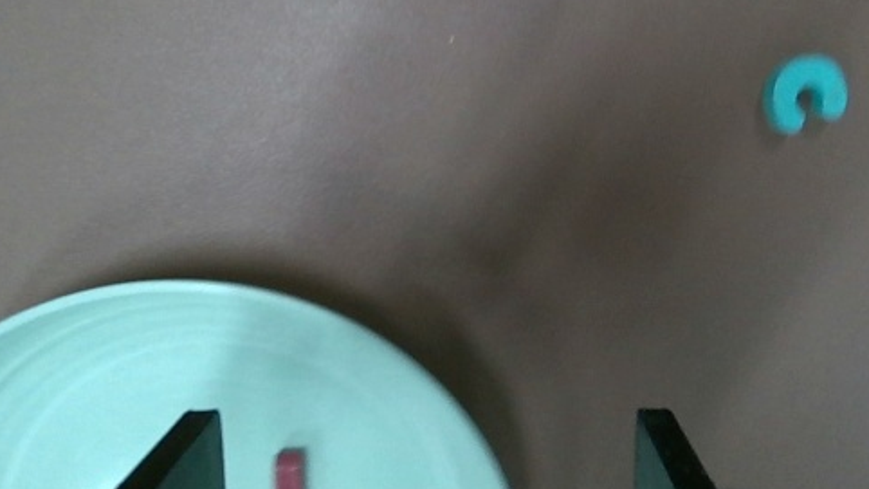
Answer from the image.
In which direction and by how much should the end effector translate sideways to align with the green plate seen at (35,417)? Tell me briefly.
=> For the green plate seen at (35,417): 126 mm left.
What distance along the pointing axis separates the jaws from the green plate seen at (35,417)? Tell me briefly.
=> Approx. 48 mm.
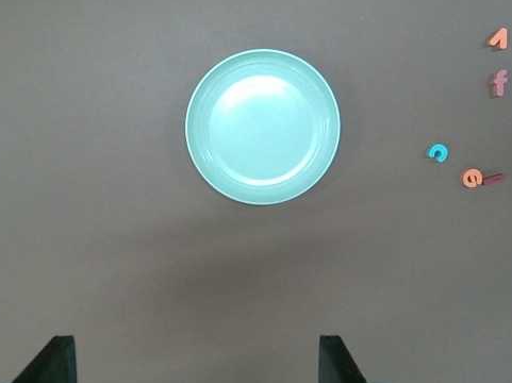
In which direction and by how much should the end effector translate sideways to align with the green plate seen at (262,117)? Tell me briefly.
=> For the green plate seen at (262,117): 59 mm right.
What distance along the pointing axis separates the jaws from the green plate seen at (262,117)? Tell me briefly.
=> Approx. 390 mm.
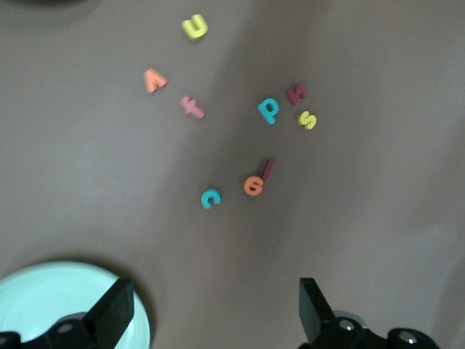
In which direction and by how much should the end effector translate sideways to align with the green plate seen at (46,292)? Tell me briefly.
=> For the green plate seen at (46,292): 215 mm left.
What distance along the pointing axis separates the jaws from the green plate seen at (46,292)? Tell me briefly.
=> Approx. 161 mm.
